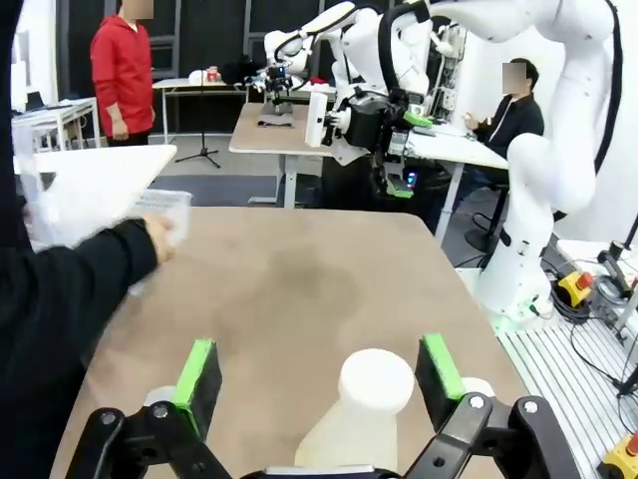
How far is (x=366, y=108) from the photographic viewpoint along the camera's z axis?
0.48 metres

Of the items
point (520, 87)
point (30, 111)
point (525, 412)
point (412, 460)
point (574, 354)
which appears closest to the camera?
point (525, 412)

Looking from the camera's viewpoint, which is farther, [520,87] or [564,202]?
[520,87]

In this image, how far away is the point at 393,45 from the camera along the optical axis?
515 mm

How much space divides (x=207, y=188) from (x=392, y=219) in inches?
97.87

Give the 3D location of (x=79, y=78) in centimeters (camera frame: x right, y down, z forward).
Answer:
(-321.4, -226.5, 374.6)

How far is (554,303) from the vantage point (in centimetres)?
77.3

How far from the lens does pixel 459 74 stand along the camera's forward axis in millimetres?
4081

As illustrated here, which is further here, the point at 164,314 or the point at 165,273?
the point at 165,273

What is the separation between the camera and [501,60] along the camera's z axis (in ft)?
10.56

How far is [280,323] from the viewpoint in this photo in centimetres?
50.8

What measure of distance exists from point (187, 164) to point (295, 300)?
3.30 m

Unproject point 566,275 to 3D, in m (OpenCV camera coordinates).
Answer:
(0.672, 0.080, 0.809)

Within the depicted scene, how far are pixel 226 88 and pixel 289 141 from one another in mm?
2565

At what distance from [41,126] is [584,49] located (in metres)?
3.81

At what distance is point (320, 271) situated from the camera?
0.62m

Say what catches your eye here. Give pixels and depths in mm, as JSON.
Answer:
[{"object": "flask", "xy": [363, 408], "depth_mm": 218}]

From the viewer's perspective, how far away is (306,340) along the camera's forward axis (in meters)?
0.48
